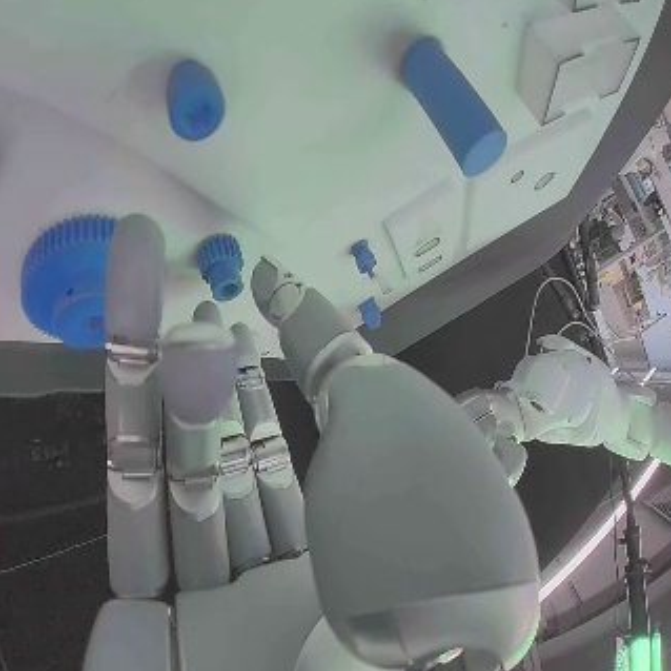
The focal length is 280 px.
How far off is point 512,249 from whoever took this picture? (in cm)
37.8 centimetres
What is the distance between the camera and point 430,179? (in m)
0.162 metres
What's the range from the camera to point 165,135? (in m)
0.070 metres
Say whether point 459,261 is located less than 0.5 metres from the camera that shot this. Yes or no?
Yes
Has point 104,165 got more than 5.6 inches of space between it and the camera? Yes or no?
No
